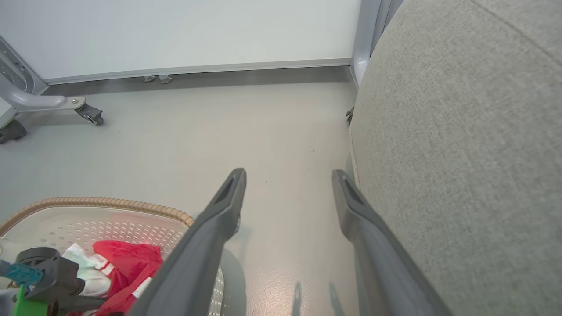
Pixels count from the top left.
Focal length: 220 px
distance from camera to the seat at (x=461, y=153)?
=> roughly 11.4 cm
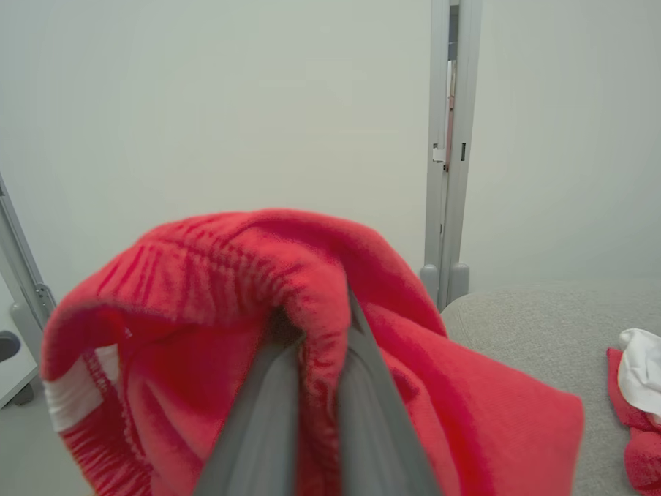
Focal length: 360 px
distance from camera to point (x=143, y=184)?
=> roughly 75.8 cm
